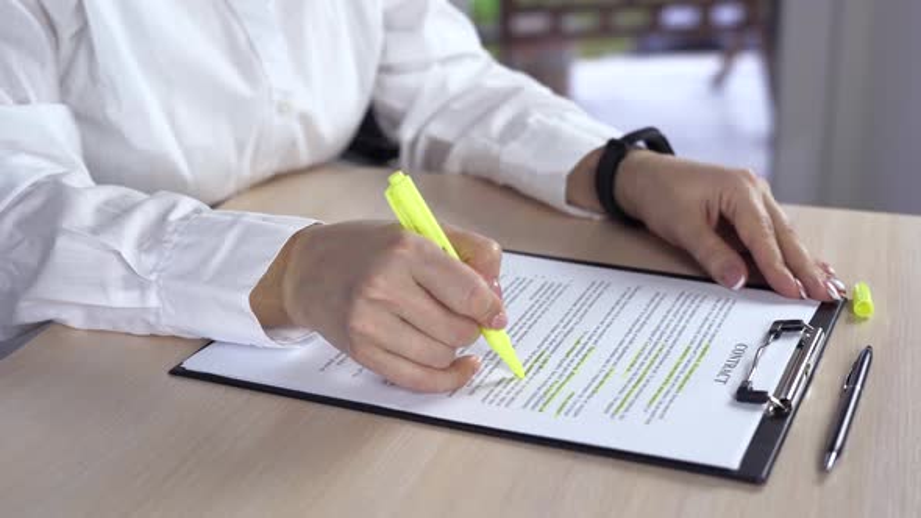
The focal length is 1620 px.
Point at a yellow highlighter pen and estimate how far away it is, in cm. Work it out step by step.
Position in the image: (436, 234)
Edges: (391, 175), (523, 376)
Apparent size = sqrt((523 - 391)**2 + (376 - 175)**2) = 240 px
Real size ~ 12.1 cm
Distance from the camera = focal length * real size / apparent size = 1620 * 12.1 / 240 = 81.7 cm
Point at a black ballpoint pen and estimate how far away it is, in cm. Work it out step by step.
Position in the image: (848, 406)
Edges: (826, 470), (868, 345)
Apparent size = sqrt((868 - 826)**2 + (470 - 345)**2) = 132 px
Real size ~ 6.3 cm
Distance from the camera = focal length * real size / apparent size = 1620 * 6.3 / 132 = 77.3 cm
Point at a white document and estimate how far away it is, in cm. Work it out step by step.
Position in the image: (581, 361)
Edges: (183, 365), (787, 361)
Apparent size = sqrt((787 - 183)**2 + (365 - 361)**2) = 604 px
Real size ~ 30.9 cm
Distance from the camera = focal length * real size / apparent size = 1620 * 30.9 / 604 = 82.9 cm
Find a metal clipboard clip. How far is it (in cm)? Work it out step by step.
Position in the image: (792, 372)
Edges: (764, 403), (809, 325)
Apparent size = sqrt((809 - 764)**2 + (403 - 325)**2) = 90 px
Real size ~ 4.4 cm
Distance from the camera = focal length * real size / apparent size = 1620 * 4.4 / 90 = 79.2 cm
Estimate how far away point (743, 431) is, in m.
0.75
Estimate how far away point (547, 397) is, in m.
0.79
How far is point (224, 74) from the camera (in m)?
1.08
